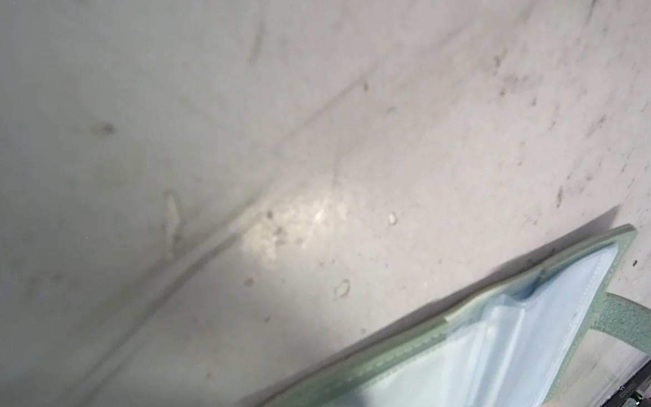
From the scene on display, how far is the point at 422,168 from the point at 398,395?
6.5 centimetres

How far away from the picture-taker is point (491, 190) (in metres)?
0.081

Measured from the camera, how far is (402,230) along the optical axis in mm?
73

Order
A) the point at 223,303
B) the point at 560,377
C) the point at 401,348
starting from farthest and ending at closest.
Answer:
the point at 560,377 → the point at 401,348 → the point at 223,303

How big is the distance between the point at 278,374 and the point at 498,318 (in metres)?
0.072

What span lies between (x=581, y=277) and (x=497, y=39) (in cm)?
10.8

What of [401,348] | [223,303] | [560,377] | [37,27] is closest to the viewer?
[37,27]

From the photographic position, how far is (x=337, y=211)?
0.064 m

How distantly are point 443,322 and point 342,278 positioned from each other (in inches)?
1.47

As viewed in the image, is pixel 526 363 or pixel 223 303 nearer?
pixel 223 303

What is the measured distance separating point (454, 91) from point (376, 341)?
0.177 ft

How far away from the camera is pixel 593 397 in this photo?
1.109 feet

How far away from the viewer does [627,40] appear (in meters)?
0.084

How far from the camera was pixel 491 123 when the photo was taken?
0.237ft

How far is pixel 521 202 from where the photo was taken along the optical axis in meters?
0.088

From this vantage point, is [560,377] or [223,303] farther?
[560,377]

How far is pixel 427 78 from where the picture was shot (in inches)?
2.43

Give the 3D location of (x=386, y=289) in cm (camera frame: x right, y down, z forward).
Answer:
(1.3, 1.7, 7.8)

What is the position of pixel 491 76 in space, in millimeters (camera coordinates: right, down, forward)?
(30, -22, 68)

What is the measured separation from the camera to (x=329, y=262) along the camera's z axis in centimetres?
6.8

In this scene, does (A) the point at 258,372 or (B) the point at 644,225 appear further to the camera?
(B) the point at 644,225

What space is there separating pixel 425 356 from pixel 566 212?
0.183 feet

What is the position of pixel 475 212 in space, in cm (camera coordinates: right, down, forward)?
(3.4, 0.2, 8.1)
